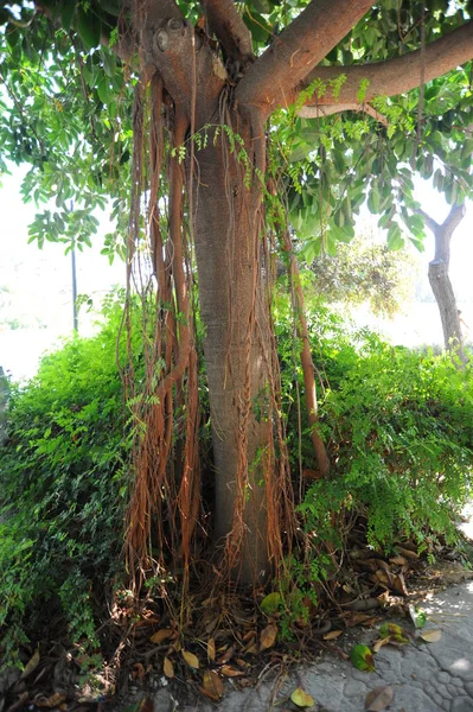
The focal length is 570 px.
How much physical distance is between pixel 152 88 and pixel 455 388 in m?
1.87

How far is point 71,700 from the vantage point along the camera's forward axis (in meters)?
2.02

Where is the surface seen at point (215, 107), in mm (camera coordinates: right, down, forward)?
(-88, -1025, 2340)

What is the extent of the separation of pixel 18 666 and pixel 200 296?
5.15 ft

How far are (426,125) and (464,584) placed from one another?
2.55 m

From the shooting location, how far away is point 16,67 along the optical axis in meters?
3.30

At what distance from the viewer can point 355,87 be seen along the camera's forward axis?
2488 millimetres

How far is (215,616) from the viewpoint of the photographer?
2.36 m

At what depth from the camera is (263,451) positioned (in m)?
2.30

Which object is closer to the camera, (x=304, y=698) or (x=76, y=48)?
(x=304, y=698)

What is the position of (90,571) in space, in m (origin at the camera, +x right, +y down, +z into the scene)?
(-0.64, 0.94, 2.47)

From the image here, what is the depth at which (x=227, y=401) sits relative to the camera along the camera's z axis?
7.98 feet

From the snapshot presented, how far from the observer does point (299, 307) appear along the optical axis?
2.51 meters

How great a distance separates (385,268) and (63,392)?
371 inches

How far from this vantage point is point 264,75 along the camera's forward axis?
2.25 metres

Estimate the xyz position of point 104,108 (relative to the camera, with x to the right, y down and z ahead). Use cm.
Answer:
(-89, -167, 383)

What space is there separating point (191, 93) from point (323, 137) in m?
0.65

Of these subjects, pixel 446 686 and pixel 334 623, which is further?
pixel 334 623

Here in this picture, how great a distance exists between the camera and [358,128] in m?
2.71

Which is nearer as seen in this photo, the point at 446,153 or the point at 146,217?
the point at 146,217

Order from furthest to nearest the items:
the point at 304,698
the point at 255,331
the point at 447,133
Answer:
the point at 447,133 > the point at 255,331 > the point at 304,698

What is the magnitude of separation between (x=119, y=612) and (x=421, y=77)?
2.50m

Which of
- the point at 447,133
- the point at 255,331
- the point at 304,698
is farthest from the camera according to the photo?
the point at 447,133
